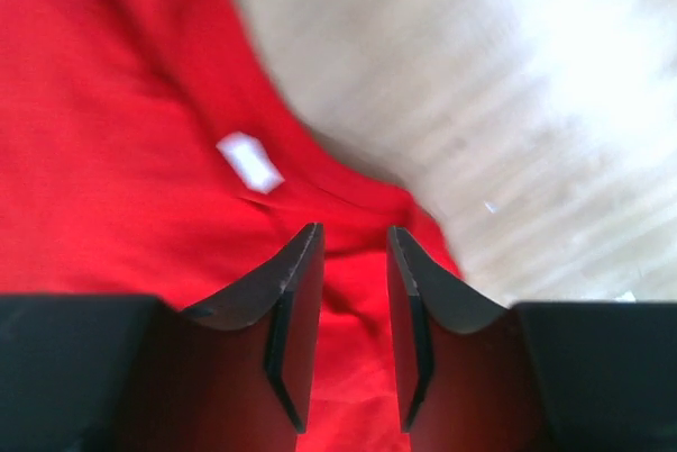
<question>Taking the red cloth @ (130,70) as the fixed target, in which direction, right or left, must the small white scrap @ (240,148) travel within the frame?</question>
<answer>Left.</answer>
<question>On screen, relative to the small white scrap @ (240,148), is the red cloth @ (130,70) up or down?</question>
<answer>Up.</answer>
